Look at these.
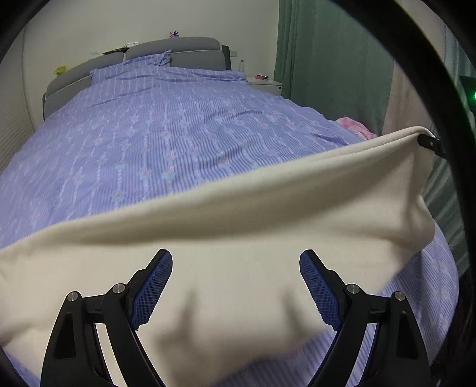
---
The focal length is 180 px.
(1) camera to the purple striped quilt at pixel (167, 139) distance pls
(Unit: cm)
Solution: I'd estimate 35.8 cm.
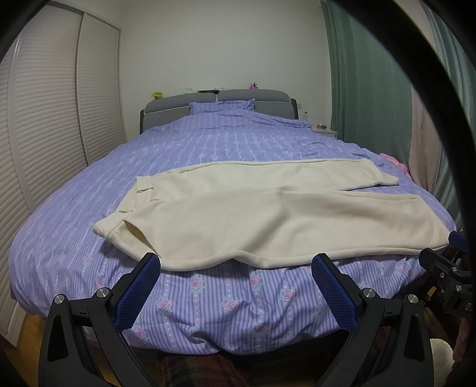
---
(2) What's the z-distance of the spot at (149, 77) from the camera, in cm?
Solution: 180.7 cm or so.
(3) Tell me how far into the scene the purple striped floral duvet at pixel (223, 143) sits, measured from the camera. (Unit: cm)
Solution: Approximately 86.7 cm.
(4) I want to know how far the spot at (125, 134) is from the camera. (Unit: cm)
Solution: 215.1 cm from the camera.
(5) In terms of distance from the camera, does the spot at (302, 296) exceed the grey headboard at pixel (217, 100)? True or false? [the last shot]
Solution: False
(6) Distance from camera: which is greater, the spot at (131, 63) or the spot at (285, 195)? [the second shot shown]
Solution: Probably the spot at (131, 63).
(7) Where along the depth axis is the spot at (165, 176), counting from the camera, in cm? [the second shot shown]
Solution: 51.5 cm, roughly.
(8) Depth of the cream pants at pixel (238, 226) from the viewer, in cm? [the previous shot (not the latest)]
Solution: That's 19.4 cm.
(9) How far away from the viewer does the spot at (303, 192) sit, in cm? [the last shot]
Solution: Close to 37.9 cm.
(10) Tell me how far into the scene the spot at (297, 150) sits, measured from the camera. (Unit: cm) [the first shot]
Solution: Close to 36.4 cm.
